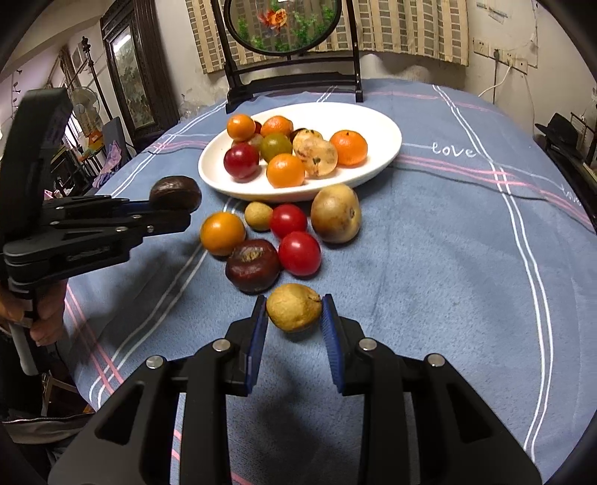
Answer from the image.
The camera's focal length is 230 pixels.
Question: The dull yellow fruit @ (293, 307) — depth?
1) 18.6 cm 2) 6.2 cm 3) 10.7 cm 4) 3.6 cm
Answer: 3

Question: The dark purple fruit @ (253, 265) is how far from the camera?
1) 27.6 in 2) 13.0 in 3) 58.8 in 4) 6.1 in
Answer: 4

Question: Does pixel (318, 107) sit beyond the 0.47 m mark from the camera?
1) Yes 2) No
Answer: 2

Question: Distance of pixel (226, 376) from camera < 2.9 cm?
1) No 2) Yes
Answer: 1

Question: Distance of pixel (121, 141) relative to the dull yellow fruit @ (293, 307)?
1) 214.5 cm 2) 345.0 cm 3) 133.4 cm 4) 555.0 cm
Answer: 1

